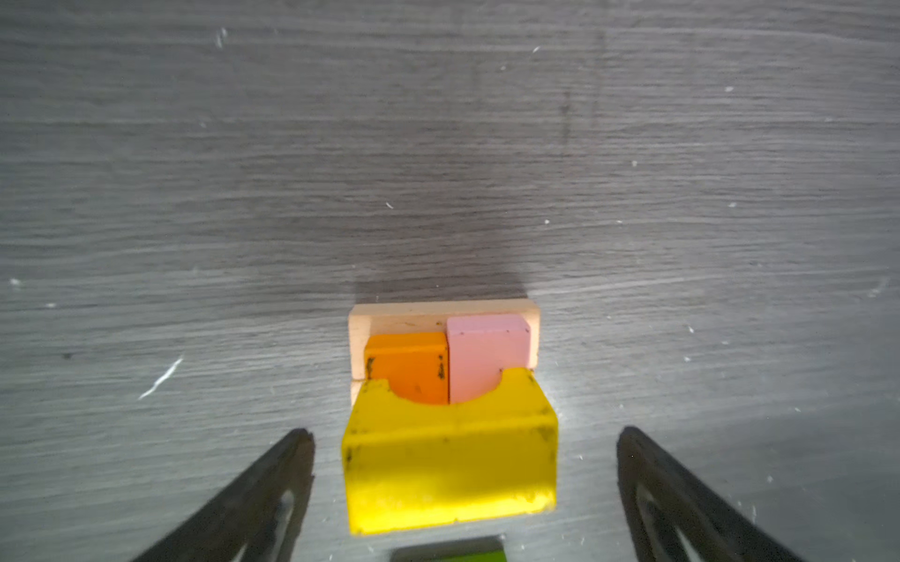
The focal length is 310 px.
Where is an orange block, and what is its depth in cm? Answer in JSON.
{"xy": [407, 362], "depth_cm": 10.8}
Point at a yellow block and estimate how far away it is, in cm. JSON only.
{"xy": [448, 467], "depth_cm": 8.4}
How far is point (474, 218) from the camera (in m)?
0.13
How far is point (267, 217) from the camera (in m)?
0.12
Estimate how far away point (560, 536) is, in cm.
16.8
